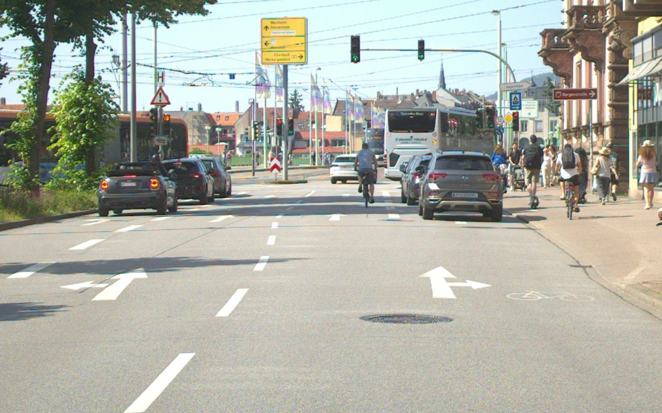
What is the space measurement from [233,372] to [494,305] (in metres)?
5.85

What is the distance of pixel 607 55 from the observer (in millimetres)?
58999

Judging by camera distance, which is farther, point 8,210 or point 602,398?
point 8,210

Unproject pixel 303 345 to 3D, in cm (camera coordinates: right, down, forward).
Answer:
(-21, 106, 1332)

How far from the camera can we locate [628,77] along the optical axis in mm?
57089

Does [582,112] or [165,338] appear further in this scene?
[582,112]

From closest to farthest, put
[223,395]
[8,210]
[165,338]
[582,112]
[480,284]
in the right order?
[223,395] < [165,338] < [480,284] < [8,210] < [582,112]

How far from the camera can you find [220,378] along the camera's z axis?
11374 millimetres

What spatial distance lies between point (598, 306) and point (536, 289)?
206cm

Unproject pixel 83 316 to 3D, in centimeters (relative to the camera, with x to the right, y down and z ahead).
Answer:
(-229, 101, 1617)

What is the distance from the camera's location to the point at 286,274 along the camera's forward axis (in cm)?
2090

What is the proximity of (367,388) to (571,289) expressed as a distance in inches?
343

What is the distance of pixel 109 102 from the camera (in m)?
54.3

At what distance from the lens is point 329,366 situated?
12.0 m

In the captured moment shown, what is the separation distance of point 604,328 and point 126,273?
26.2 feet

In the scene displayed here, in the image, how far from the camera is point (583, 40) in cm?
6852

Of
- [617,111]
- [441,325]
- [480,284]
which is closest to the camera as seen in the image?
[441,325]

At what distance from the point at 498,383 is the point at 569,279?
990 centimetres

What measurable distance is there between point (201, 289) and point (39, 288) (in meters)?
1.81

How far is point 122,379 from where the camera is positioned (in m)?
11.6

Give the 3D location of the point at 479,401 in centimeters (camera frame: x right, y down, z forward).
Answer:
(90, 118, 1052)

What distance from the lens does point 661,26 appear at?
163ft

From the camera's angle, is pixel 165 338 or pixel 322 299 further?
pixel 322 299
